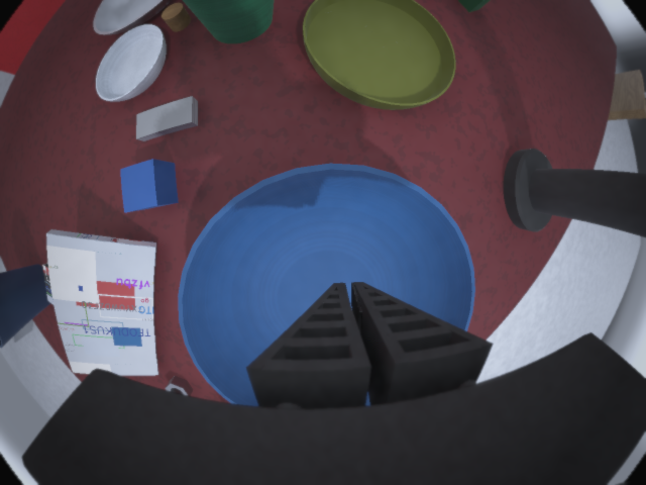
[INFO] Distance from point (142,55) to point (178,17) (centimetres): 4.7 centimetres
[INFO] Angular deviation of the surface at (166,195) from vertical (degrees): 0 deg
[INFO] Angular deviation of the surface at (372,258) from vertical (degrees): 80 deg
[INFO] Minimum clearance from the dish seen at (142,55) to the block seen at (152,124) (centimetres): 1.9 centimetres
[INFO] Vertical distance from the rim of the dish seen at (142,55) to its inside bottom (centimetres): 1.7 centimetres
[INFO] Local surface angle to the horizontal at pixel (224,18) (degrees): 84 deg
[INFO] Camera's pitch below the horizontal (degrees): 77 deg
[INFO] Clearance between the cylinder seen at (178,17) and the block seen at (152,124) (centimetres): 8.6 centimetres
